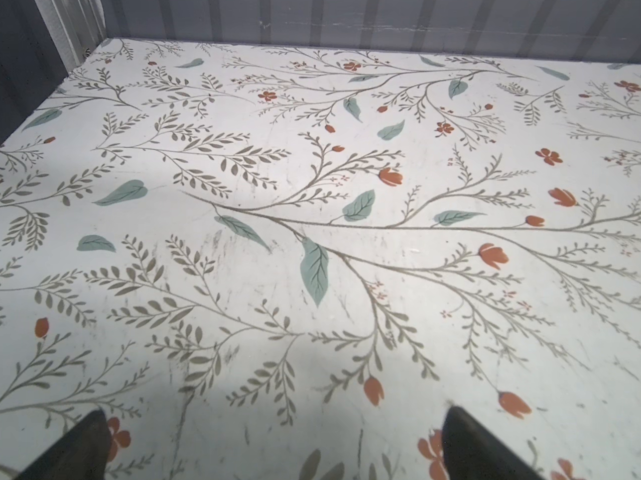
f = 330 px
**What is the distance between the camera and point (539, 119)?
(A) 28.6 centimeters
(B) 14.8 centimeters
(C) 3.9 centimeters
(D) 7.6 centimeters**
A

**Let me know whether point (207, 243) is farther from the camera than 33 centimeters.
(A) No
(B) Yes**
A

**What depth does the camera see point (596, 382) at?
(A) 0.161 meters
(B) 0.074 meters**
A

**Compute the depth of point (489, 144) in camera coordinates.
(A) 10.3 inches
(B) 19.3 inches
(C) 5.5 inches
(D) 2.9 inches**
A

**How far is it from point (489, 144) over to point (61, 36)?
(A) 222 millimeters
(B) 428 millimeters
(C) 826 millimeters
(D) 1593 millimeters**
B

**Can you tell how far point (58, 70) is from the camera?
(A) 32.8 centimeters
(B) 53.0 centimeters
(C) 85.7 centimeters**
A

